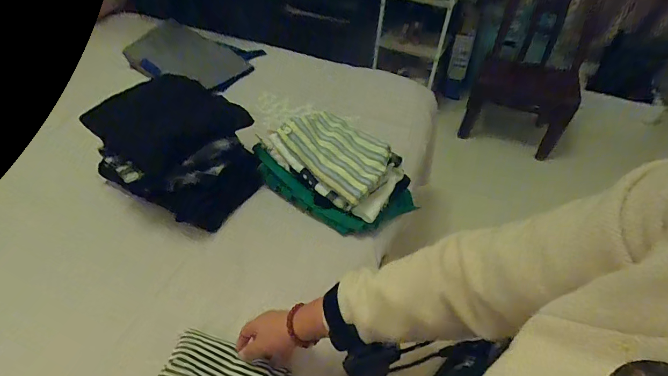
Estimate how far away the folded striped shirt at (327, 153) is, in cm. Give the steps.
Edges: (289, 118), (380, 185)
Real size ≈ 22.5 cm
Size in pixels = √((380 − 289)² + (185 − 118)²) = 113 px
Focal length ≈ 370 px
Distance = focal length × real size ÷ size in pixels = 370 × 22.5 ÷ 113 = 73.7 cm
